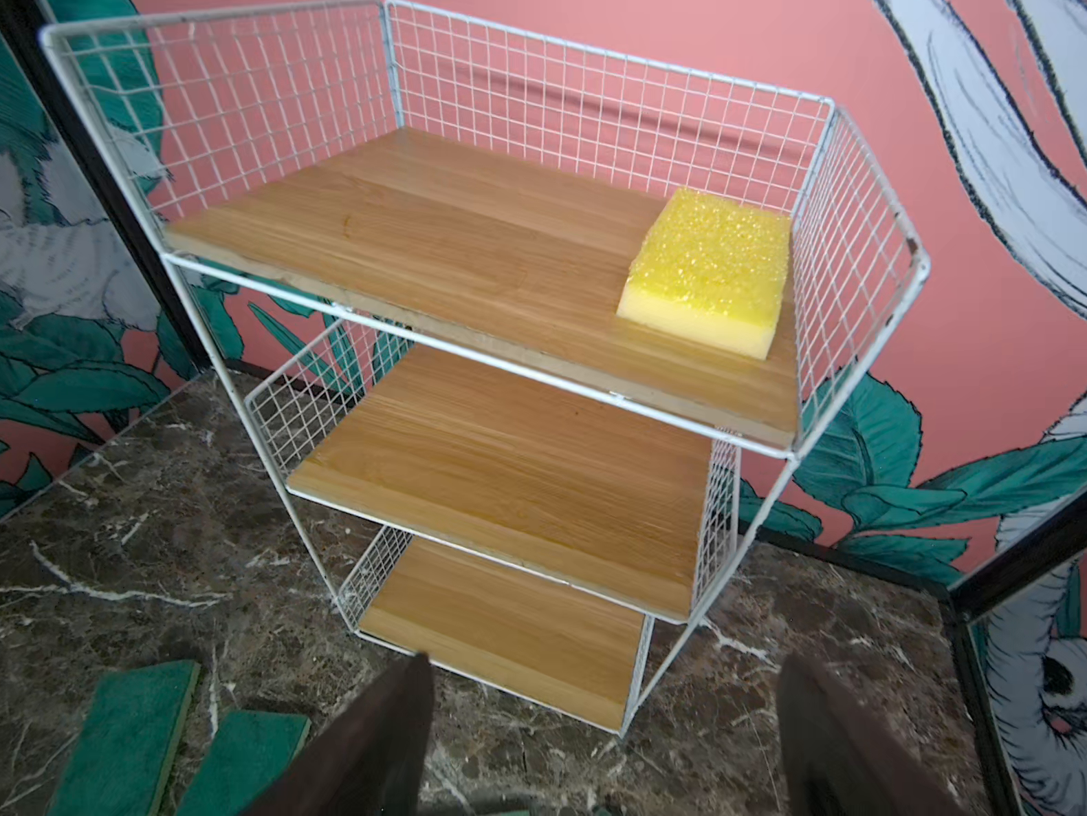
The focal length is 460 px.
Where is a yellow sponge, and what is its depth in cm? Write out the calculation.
Location: (704, 290)
Edges: (641, 249), (782, 291)
Span in pixels = √((782 - 641)² + (291 - 249)²) = 147 px
True span ≈ 6.5 cm
Depth = focal length · true span / span in pixels = 460 · 6.5 / 147 = 20.3 cm
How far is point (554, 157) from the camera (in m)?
0.456
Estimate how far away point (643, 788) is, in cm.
44.1
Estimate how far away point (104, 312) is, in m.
0.624
